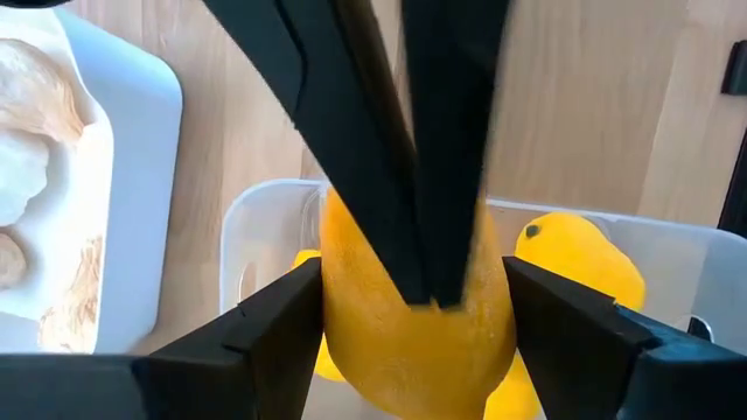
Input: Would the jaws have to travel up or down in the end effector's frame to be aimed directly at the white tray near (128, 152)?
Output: up
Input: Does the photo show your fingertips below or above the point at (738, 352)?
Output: above
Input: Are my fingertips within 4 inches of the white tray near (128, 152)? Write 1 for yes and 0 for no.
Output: 0
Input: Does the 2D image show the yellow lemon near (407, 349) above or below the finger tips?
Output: below
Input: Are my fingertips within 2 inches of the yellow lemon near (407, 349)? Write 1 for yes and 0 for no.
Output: 1
